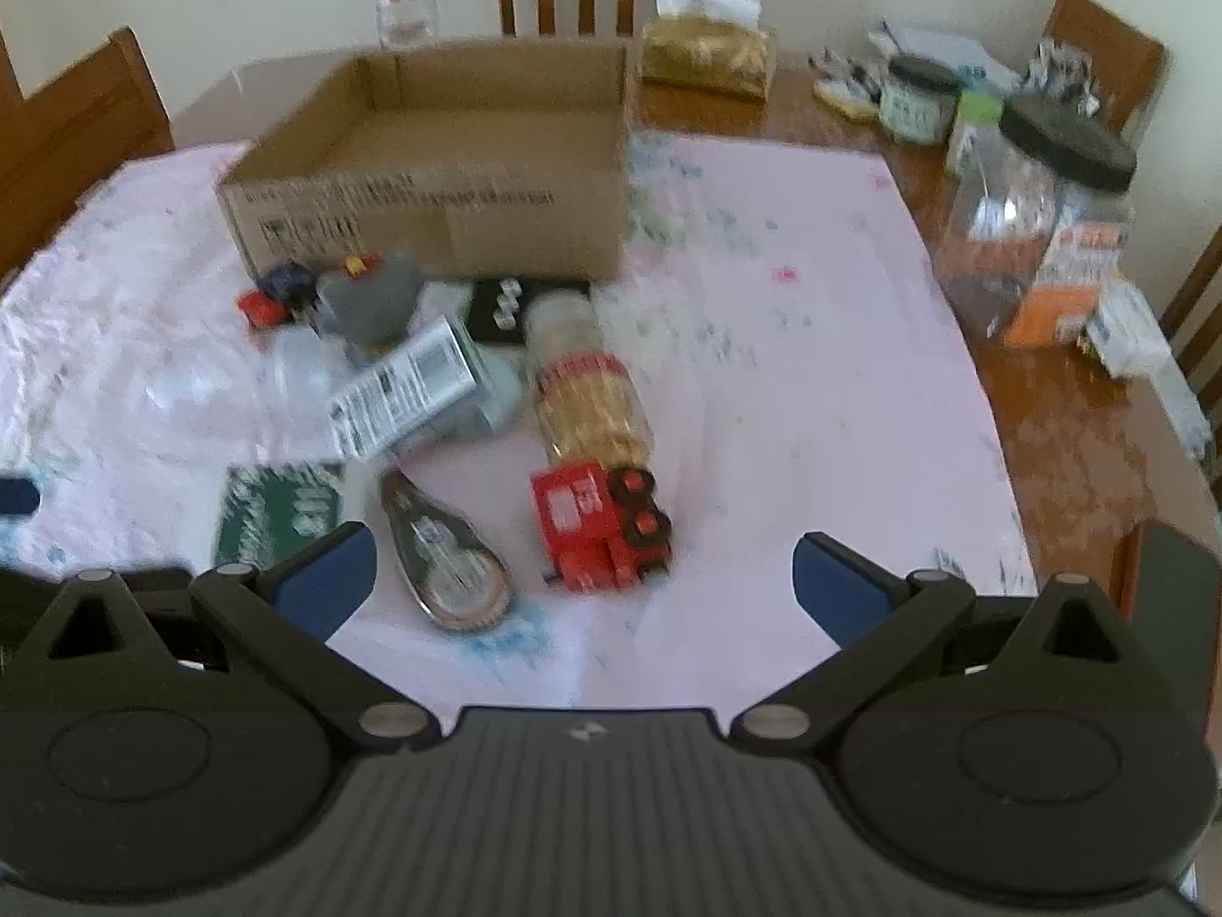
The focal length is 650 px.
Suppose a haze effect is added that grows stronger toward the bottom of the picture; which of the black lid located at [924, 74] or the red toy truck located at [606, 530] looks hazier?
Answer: the red toy truck
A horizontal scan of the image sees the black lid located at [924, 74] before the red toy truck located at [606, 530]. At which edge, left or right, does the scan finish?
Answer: left
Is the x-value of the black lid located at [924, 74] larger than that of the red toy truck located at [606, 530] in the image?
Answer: yes
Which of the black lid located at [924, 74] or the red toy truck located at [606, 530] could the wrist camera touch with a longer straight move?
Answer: the black lid
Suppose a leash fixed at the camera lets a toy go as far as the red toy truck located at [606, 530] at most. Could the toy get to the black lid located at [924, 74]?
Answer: no
